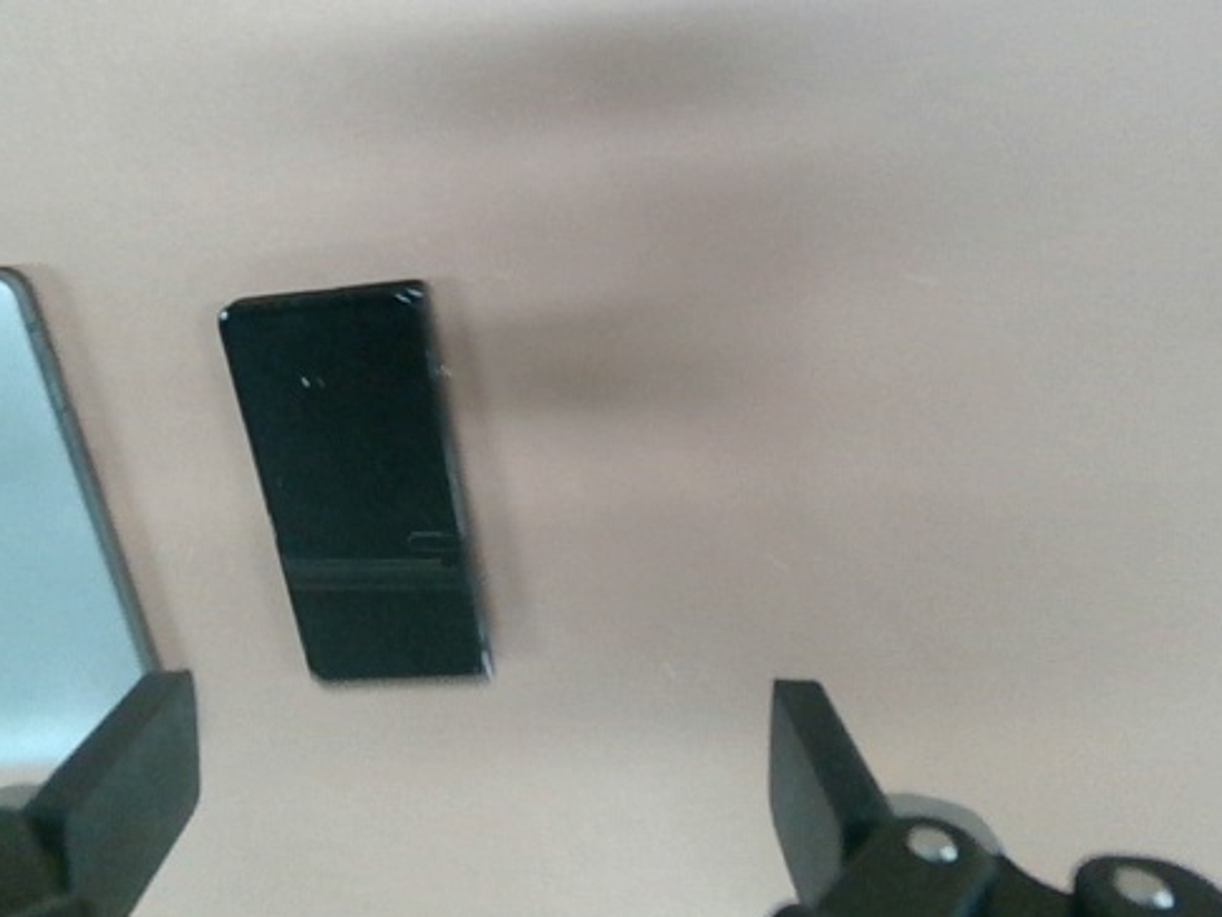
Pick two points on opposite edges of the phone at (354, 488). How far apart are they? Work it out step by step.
Actual span ≈ 7.2 cm
Edge pixels: (266, 503), (458, 471)
Span in pixels = √((458 − 266)² + (503 − 471)²) = 195 px
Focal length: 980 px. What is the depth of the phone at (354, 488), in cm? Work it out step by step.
Depth = focal length × actual span ÷ span in pixels = 980 × 7.2 ÷ 195 = 36.2 cm
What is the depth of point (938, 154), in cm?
30.2
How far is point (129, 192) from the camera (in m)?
0.32
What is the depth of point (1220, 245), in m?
0.31
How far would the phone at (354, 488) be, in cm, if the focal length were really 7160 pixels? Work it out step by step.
Depth = focal length × actual span ÷ span in pixels = 7160 × 7.2 ÷ 195 = 264.4 cm
